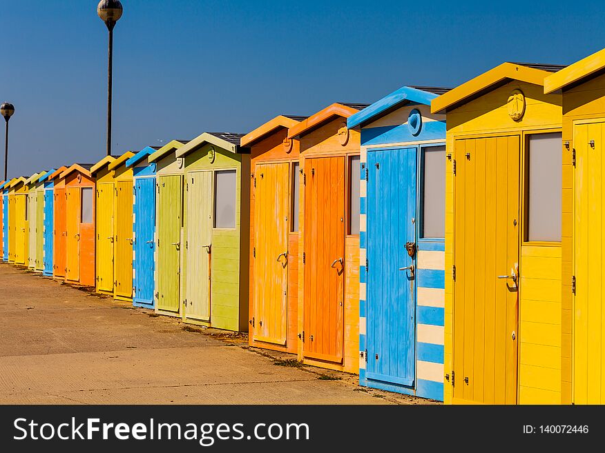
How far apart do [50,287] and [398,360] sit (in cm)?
1440

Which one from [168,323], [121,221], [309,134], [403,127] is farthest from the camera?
[121,221]

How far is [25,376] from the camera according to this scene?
371 inches

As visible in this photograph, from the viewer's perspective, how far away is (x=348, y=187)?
32.9 feet

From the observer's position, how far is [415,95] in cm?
871

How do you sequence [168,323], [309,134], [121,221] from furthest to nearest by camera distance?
[121,221]
[168,323]
[309,134]

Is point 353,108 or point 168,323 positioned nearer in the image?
point 353,108

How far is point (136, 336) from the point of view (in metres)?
13.0

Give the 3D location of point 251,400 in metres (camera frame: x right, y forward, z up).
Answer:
(-0.48, 8.28, -1.65)

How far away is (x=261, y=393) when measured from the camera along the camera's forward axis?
870cm

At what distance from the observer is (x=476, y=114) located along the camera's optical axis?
7828mm

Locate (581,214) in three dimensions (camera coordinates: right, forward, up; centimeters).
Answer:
(209, 656, 9)

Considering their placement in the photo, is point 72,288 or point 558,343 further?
point 72,288

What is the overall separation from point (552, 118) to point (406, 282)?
2464 mm

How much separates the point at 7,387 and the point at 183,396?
181 centimetres

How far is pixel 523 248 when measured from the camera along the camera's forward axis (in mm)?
7344

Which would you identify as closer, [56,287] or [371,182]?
[371,182]

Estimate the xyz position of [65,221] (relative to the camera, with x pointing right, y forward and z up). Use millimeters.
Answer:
(-6164, 22797, 126)

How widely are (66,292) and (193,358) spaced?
32.2 ft

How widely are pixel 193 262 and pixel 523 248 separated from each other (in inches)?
324

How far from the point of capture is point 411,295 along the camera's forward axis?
8.79 meters

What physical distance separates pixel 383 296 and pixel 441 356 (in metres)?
1.03

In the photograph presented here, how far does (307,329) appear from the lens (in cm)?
1064
